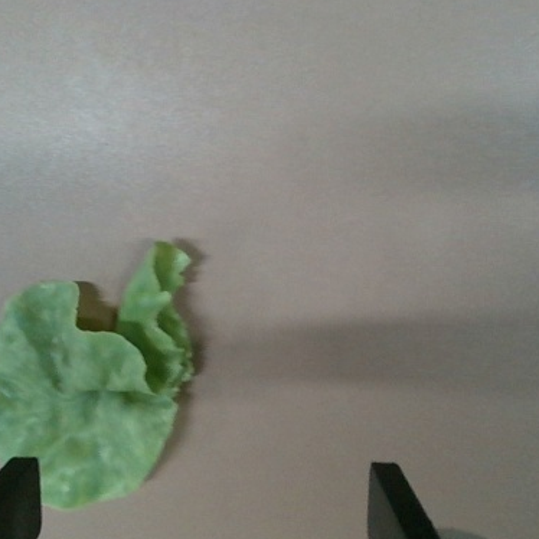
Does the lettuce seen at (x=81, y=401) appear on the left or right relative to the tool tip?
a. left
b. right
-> a
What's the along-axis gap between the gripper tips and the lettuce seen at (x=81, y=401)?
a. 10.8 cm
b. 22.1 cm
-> a
